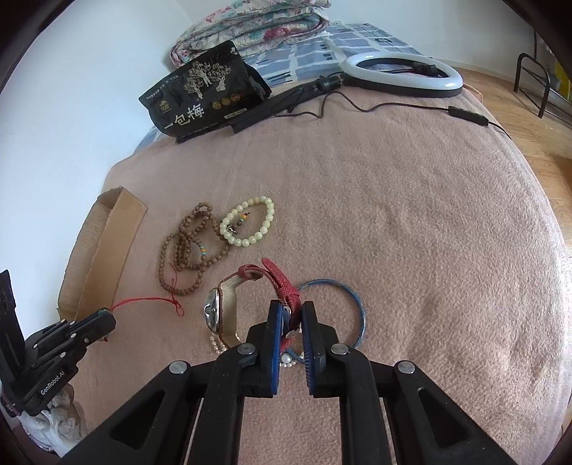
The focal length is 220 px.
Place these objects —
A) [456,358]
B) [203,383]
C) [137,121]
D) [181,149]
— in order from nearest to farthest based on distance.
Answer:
[203,383] → [456,358] → [181,149] → [137,121]

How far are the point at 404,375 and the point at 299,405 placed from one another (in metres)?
0.12

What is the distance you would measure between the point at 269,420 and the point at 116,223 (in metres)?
0.34

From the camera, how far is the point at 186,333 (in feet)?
0.65

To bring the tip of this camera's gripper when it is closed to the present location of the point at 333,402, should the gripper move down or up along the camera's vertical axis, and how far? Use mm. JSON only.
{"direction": "down", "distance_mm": 81}

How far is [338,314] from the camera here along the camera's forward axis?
164mm

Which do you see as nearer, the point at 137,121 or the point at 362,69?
the point at 362,69

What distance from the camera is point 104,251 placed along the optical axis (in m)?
0.25

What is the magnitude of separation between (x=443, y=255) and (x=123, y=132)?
36.75 inches

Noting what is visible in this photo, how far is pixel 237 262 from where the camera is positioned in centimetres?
21.7

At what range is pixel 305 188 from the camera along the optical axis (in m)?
0.23

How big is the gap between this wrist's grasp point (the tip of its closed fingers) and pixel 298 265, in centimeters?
6.8

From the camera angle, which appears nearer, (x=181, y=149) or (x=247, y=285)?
(x=247, y=285)

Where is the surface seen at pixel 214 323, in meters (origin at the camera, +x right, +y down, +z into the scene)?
(-0.046, 0.048, 0.129)

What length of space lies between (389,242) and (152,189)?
40.8 cm

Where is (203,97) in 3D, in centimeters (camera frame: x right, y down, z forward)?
(-15.0, -27.1, 30.4)

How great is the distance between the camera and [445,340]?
0.416ft

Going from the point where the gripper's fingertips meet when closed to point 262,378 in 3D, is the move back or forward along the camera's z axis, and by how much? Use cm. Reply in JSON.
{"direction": "back", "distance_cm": 6.3}

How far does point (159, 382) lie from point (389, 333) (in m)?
0.15

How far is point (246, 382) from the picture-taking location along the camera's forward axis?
0.210 ft

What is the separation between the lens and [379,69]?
1.072 ft

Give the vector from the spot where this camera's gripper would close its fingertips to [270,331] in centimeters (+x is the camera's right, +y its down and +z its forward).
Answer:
(-0.9, -0.1, -3.9)

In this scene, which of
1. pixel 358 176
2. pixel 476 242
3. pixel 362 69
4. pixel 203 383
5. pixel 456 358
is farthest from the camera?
pixel 362 69

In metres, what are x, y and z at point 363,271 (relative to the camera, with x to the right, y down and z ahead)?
(0.061, 0.019, 0.172)

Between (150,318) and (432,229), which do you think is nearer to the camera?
(432,229)

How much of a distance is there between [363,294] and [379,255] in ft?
0.12

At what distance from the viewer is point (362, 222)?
0.628 ft
